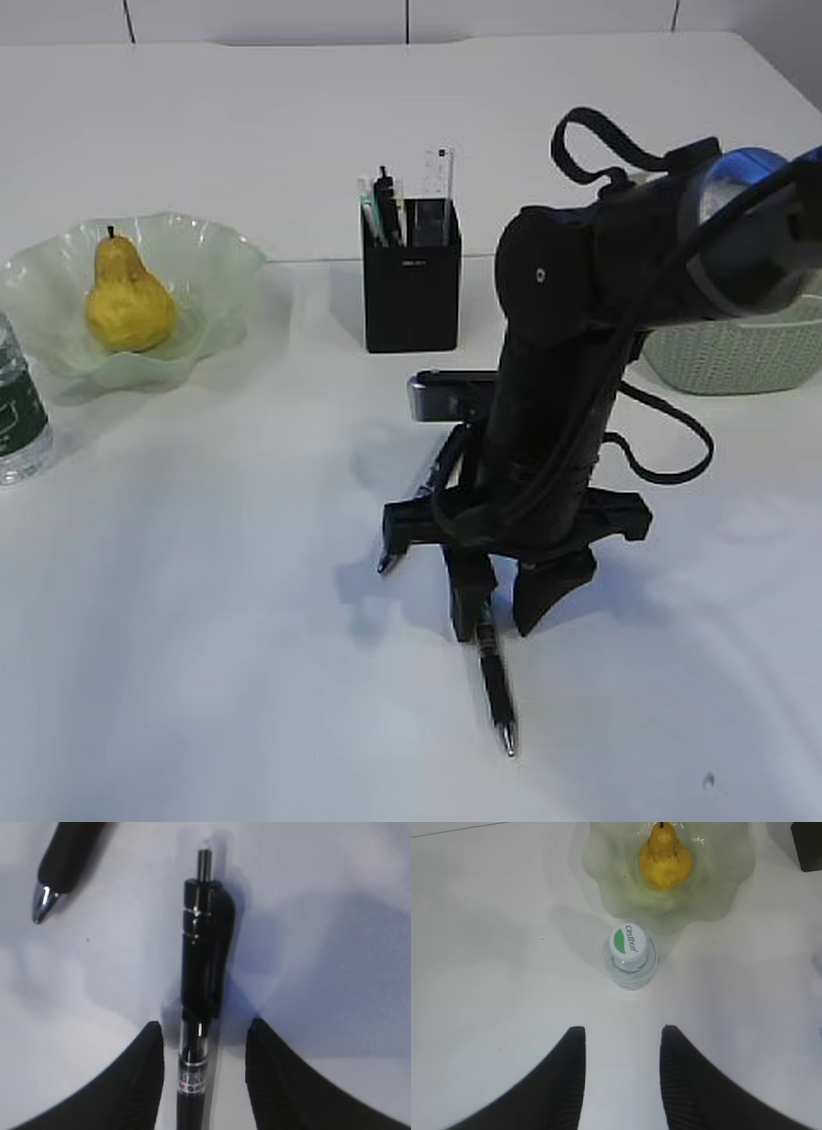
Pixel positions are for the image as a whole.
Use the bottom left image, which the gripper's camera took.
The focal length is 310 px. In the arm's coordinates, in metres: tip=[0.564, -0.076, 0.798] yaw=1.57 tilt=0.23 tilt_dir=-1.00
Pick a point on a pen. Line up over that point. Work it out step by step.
Pen: pixel (200, 1014)
Going straight down, the gripper lands at: (203, 1030)
Offset right in the image ~ 0.000 m
Offset up in the image ~ 0.014 m
Image right, in the arm's axes = (cos(yaw), sin(yaw)) = (cos(1.57), sin(1.57)) = (0.001, 1.000)
Image up, in the arm's axes = (-sin(yaw), cos(yaw)) = (-1.000, 0.001)
Move = offset right * image right + offset up * image up = 0.000 * (0.001, 1.000) + 0.014 * (-1.000, 0.001) = (-0.014, 0.000) m
Target = tip + move = (0.564, -0.076) + (-0.014, 0.000) = (0.550, -0.076) m
Length of the move = sqrt((-0.014)**2 + 0.000**2) = 0.014 m
Lined up to begin with (within 0.02 m)? 0.014 < 0.02, so yes
